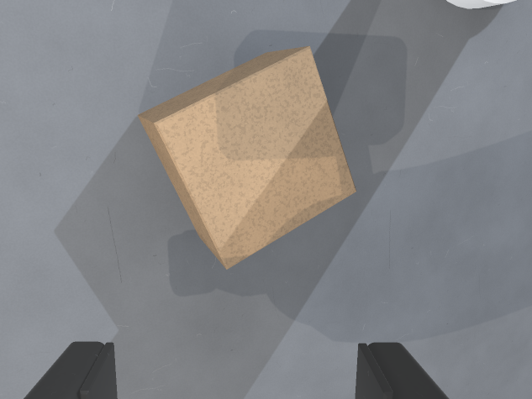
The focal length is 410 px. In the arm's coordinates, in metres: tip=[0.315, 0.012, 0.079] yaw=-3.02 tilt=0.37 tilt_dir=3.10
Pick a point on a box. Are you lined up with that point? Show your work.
Box: at (252, 152)
Spot straight below the gripper: (153, 233)
Error right in the picture ~ 0.034 m
Error up in the picture ~ 0.044 m
Picture right, in the arm's axes = (cos(yaw), sin(yaw)) = (cos(-3.02), sin(-3.02)) = (-0.993, -0.121)
Picture up, in the arm's axes = (-sin(yaw), cos(yaw)) = (0.121, -0.993)
Move = error right * picture right + error up * picture up = 0.034 * (-0.993, -0.121) + 0.044 * (0.121, -0.993) = (-0.028, -0.048) m
New position = tip + move = (0.315, 0.012) + (-0.028, -0.048) = (0.287, -0.036) m
Length of the move = sqrt((-0.028)**2 + (-0.048)**2) = 0.056 m
Lined up (within 0.02 m)? 0.056 >= 0.02, so no
